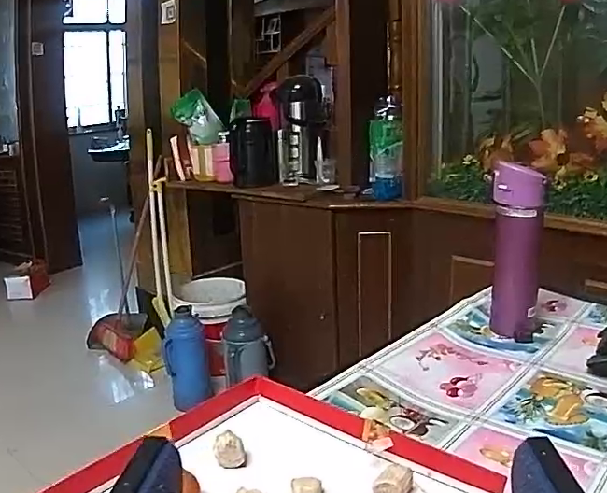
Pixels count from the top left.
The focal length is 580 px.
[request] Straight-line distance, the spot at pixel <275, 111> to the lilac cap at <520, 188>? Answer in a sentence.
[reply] The distance from the spot at pixel <275, 111> to the lilac cap at <520, 188> is 5.0 feet.
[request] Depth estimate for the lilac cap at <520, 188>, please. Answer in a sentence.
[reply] Relative to the camera, the lilac cap at <520, 188> sits at a depth of 2.1 feet.
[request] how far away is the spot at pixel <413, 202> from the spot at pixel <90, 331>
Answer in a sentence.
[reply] The distance of the spot at pixel <90, 331> from the spot at pixel <413, 202> is about 5.2 feet.
